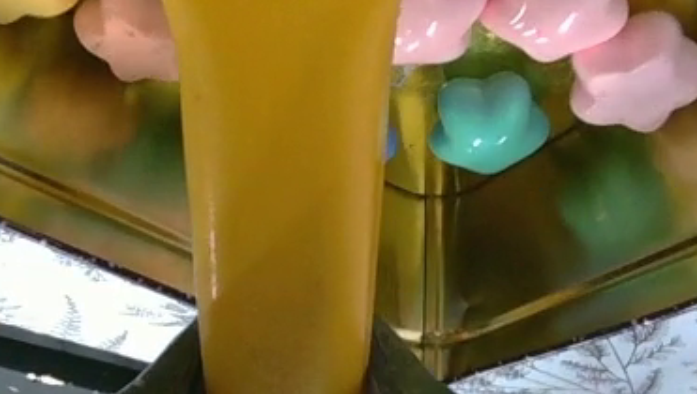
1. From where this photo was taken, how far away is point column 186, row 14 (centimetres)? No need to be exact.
8 cm.
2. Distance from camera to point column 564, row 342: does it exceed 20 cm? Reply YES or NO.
NO.
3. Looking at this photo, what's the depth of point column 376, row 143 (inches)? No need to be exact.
4 in.
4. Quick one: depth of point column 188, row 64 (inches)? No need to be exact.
3 in.
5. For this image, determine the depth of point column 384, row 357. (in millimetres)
114 mm.
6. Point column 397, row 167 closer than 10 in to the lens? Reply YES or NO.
YES.
